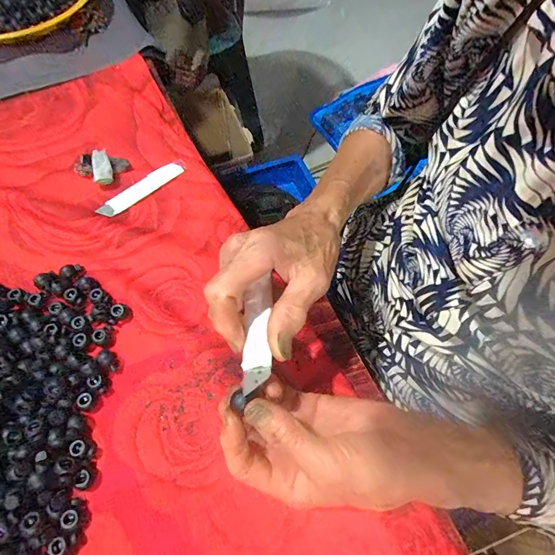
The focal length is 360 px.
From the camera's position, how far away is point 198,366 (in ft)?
0.969

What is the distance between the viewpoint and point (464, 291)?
303 mm

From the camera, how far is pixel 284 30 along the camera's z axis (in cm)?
141.5

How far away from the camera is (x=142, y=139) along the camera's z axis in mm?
412

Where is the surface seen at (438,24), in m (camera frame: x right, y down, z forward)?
(0.118, -0.187, 0.277)

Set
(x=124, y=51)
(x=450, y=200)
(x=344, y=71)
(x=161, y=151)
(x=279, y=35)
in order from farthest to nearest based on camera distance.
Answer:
(x=344, y=71) → (x=279, y=35) → (x=124, y=51) → (x=161, y=151) → (x=450, y=200)

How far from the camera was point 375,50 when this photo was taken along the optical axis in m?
1.752

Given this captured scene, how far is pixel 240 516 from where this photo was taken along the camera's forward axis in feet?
0.841

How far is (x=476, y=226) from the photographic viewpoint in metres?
0.264

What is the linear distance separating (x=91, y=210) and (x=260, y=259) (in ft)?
0.780

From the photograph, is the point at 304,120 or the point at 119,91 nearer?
the point at 119,91

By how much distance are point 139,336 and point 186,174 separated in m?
0.191

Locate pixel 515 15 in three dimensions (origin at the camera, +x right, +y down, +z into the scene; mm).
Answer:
(142, -158, 230)

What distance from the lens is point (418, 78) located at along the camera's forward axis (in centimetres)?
30.9

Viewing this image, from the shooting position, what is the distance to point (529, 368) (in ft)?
0.915

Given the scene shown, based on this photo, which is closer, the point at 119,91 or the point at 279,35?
the point at 119,91

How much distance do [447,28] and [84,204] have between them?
0.354 m

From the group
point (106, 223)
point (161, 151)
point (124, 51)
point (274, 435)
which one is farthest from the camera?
point (124, 51)

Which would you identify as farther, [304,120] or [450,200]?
[304,120]

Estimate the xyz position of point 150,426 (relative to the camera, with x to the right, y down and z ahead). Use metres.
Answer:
(-0.103, 0.120, 0.281)

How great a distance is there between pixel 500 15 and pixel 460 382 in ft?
0.878

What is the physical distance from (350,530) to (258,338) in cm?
15.1

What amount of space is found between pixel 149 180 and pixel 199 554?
0.343 metres
